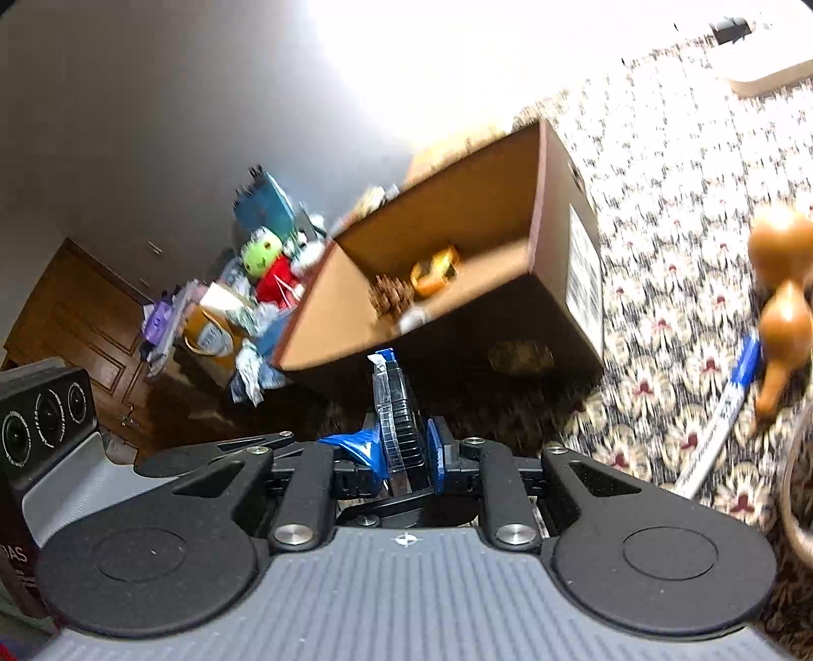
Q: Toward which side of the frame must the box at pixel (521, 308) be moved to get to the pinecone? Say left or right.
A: left
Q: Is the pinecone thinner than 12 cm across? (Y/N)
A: Y
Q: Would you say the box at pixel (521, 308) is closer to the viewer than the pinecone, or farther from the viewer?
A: closer
